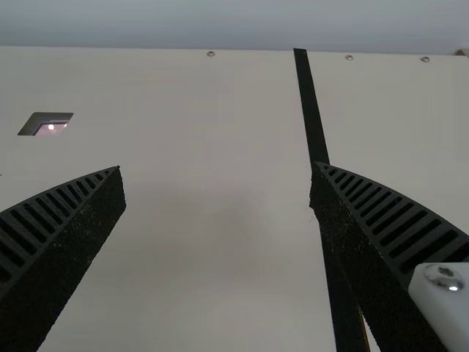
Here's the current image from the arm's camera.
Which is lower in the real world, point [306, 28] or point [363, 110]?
Point [363, 110]
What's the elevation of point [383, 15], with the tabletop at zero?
Roughly 0.047 meters
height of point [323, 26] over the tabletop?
Roughly 0.025 meters
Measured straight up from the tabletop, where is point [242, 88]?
Roughly 0.000 meters
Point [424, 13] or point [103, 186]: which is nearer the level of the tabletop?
Point [424, 13]
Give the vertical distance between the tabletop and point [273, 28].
Roughly 0.019 meters
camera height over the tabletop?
Roughly 0.277 meters
